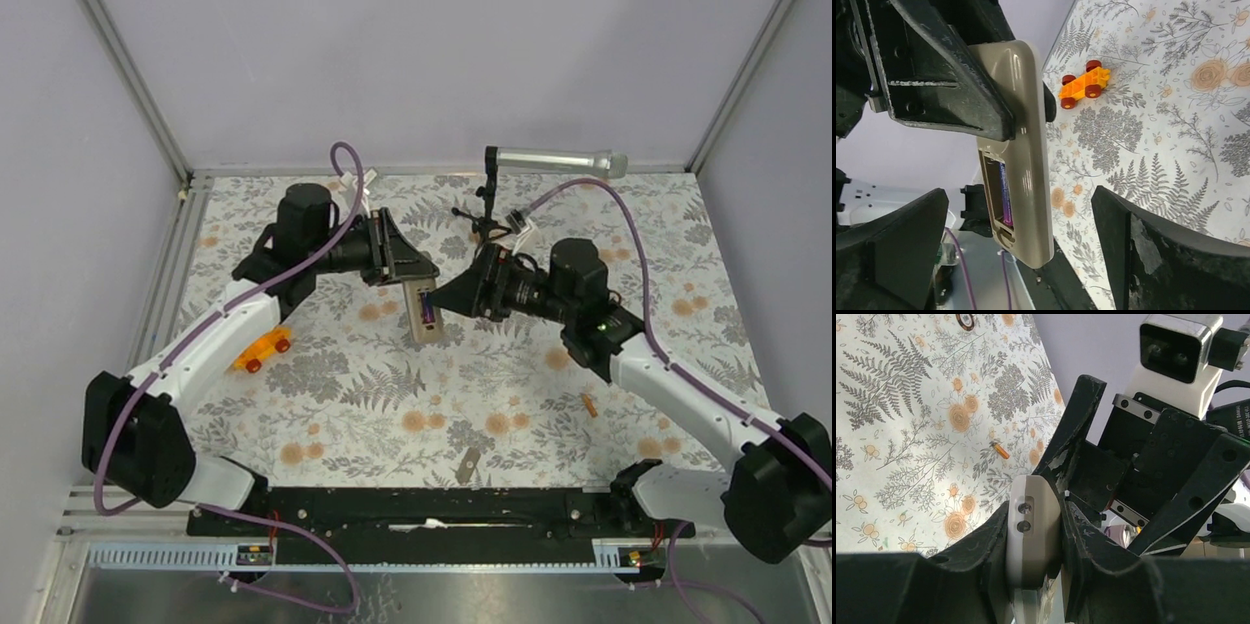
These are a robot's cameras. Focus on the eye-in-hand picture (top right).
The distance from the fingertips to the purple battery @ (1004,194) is 0.4 in.
